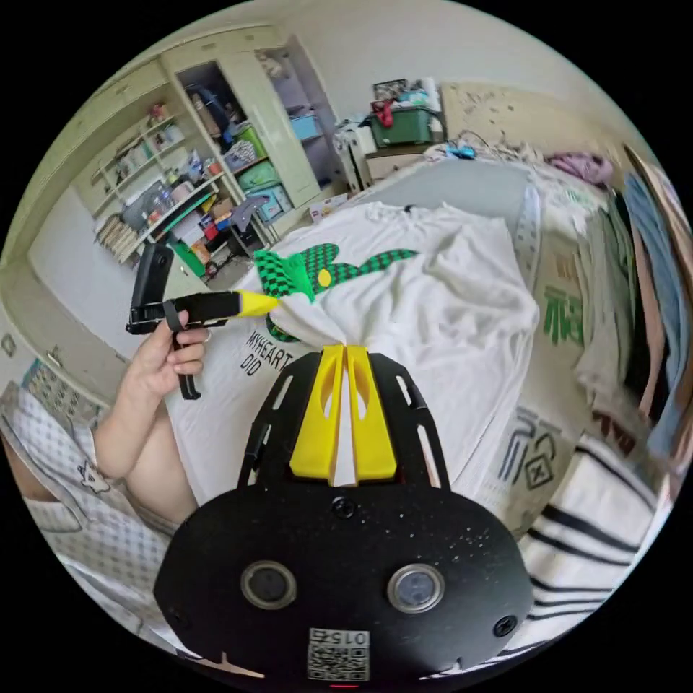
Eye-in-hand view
Query: Say the depth of the white long sleeve seen at (433,317).
A: 64 millimeters
B: 98 millimeters
C: 226 millimeters
D: 149 millimeters
Result: C: 226 millimeters
Query: Between point (470,425) and point (236,376), what's closest to the camera?
A: point (236,376)
B: point (470,425)
Result: B: point (470,425)
Query: Is point (523,289) or is point (398,199) the farther one from the camera?
A: point (398,199)
B: point (523,289)
Result: A: point (398,199)
Query: Depth reading at point (173,426)?
A: 184 millimeters
B: 86 millimeters
C: 269 millimeters
D: 125 millimeters
Result: C: 269 millimeters
Query: What's the camera depth reading for point (504,342)?
A: 180 millimeters
B: 112 millimeters
Result: A: 180 millimeters
